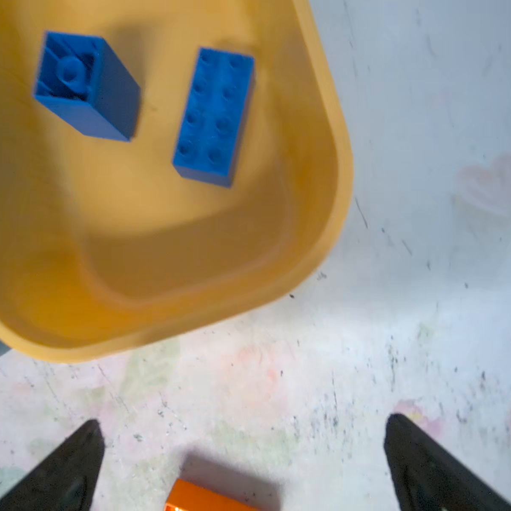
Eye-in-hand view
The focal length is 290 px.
To set a sponge in the same half of the image as the small blue brick seen at 87,87, should the robot put it in the left or right half?
Left
Suppose a sheet of paper hides the photo's right half. Would most of the yellow tub seen at 107,254 be hidden?
No
Would the centre of the photo get closer to the small blue brick seen at 87,87 if the small blue brick seen at 87,87 were nudged slightly leftward?
No
Placing a thin print of this photo face up on a lightbox and looking down, which side would the yellow tub seen at 107,254 appear on: right or left?
Left
